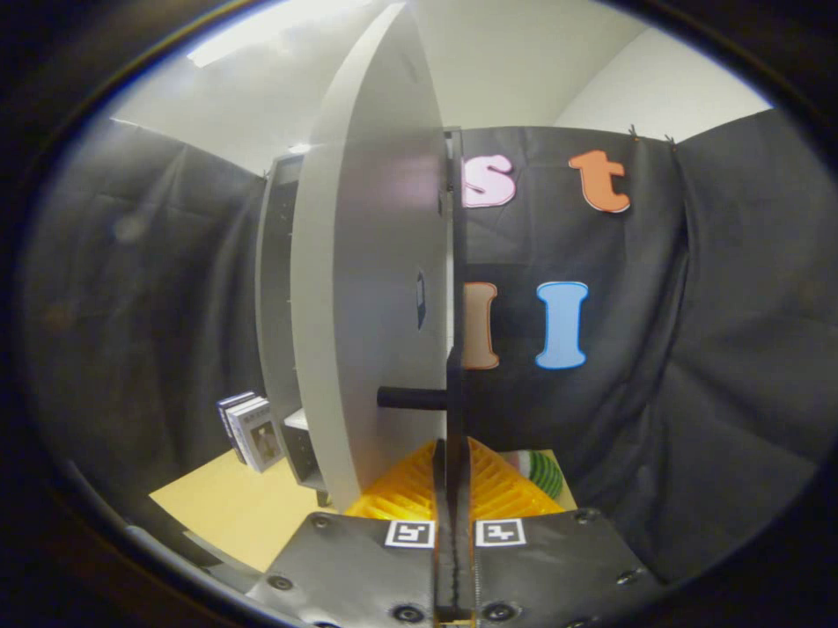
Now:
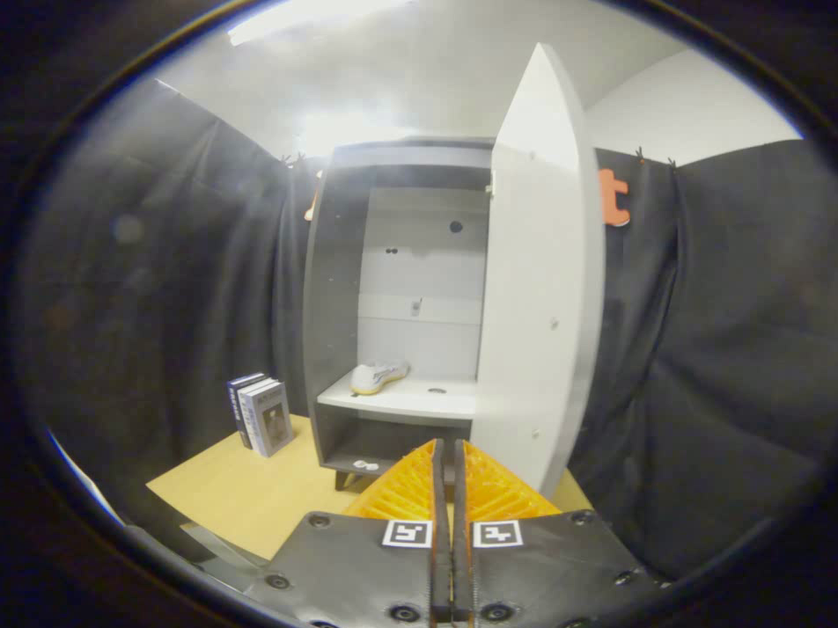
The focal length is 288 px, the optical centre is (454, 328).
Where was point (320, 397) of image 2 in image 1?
[287, 420]
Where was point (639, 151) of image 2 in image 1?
[632, 129]
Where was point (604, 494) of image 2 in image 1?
[616, 505]
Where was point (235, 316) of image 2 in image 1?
[227, 335]
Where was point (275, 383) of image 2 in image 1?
[263, 402]
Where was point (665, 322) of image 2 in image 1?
[679, 318]
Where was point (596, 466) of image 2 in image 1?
[608, 477]
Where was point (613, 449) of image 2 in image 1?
[626, 457]
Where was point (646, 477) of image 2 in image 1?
[661, 487]
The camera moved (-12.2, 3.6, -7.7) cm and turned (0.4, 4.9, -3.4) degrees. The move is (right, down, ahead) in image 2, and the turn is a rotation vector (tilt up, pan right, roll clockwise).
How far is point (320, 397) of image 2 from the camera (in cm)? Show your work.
Match in image 1: (287, 420)
Lens distortion: too large to triangulate
Depth ≈ 54.1 cm
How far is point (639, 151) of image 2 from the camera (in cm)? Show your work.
Match in image 1: (632, 129)
Lens distortion: too large to triangulate
Depth ≈ 81.6 cm
